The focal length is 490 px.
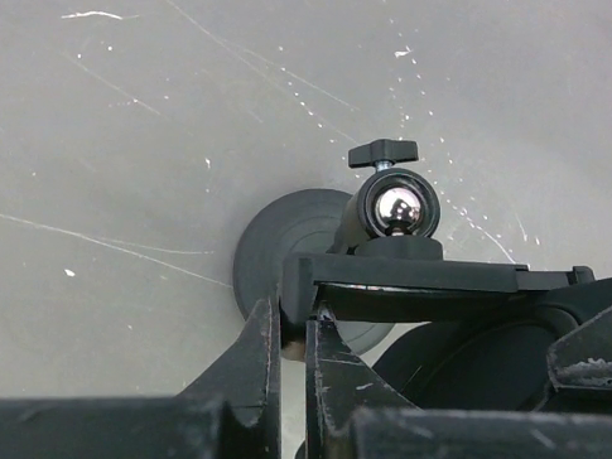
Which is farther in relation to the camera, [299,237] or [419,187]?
[299,237]

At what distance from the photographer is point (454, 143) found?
353mm

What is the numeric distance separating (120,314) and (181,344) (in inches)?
1.68

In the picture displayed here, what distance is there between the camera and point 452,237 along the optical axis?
0.339 m

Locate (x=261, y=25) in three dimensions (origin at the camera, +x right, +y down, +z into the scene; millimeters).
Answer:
(-32, -145, 355)

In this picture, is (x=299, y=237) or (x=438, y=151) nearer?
(x=299, y=237)

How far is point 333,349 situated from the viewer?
4.01 inches

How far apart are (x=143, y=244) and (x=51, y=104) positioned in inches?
4.52

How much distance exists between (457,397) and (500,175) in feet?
0.818

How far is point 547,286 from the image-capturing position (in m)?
0.139

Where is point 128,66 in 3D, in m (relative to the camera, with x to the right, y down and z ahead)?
(-0.122, -0.112, 0.338)

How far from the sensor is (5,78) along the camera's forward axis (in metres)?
0.327

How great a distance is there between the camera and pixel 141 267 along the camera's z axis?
0.312 meters

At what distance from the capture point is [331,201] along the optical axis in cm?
32.5

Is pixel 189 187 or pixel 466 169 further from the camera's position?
pixel 466 169

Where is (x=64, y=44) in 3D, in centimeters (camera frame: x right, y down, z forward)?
(-16.5, -12.7, 33.6)

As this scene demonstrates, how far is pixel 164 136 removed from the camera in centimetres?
33.1

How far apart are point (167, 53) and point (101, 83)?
49 mm

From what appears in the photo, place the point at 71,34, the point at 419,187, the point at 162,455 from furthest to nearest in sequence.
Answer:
1. the point at 71,34
2. the point at 419,187
3. the point at 162,455

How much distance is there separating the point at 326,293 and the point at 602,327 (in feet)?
0.213

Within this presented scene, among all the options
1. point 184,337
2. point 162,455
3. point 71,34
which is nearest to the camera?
point 162,455

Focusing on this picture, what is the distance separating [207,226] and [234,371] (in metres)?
0.239

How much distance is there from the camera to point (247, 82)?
0.345m
